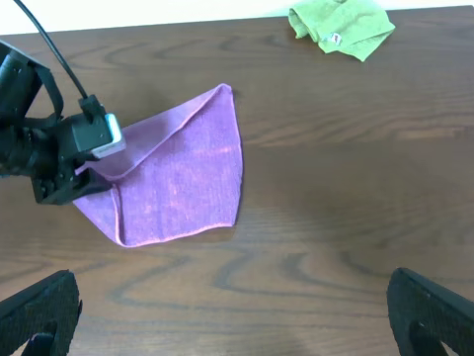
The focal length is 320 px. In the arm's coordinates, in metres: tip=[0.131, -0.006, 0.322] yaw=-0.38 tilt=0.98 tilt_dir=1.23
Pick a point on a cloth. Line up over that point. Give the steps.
Cloth: pixel (175, 172)
Where the gripper would land: (246, 354)
Gap right in the image ≈ -0.107 m
Gap up in the image ≈ 0.251 m
Image right, in the arm's axes = (cos(yaw), sin(yaw)) = (cos(-0.38), sin(-0.38)) = (0.929, -0.371)
Image up, in the arm's axes = (-sin(yaw), cos(yaw)) = (0.371, 0.929)
Move = gap right × image right + gap up × image up = -0.107 × (0.929, -0.371) + 0.251 × (0.371, 0.929) = (-0.006, 0.273) m
Target = tip + move = (0.131, -0.006) + (-0.006, 0.273) = (0.125, 0.267) m
Length of the move = √((-0.006)² + 0.273²) = 0.273 m
Lined up already (within 0.02 m)? 0.273 ≥ 0.02, so no
